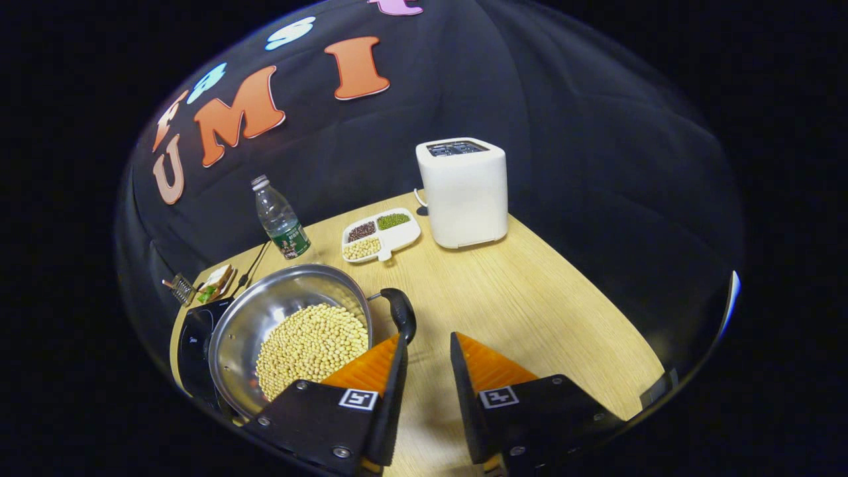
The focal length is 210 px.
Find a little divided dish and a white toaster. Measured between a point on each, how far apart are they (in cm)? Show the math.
Little divided dish: pixel (387, 230), depth ≈ 40.4 cm
White toaster: pixel (460, 163), depth ≈ 24.9 cm
Gap in the image plane ≈ 14.6 cm
Depth gap = 40.4 − 24.9 = 15.5 cm
Straight-line distance = √(gap in the image plane² + depth gap²) = √(14.6² + 15.5²) = 21.3 cm
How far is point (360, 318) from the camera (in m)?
0.23
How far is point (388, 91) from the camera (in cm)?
47.0
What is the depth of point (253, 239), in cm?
58.1
